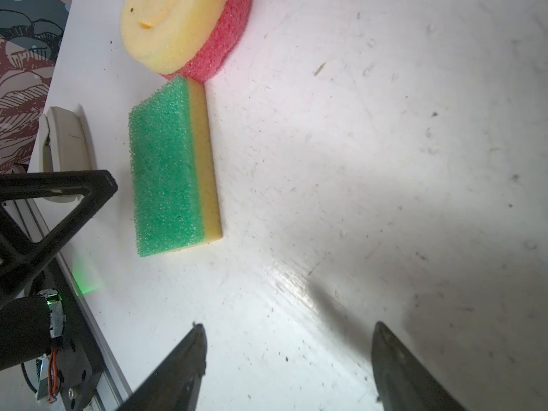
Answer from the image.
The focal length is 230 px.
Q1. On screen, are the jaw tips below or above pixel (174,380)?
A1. above

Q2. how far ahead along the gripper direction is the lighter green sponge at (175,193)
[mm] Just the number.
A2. 86

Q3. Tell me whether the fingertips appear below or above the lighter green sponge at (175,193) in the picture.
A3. below

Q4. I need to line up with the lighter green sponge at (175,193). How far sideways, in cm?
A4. left by 7.8

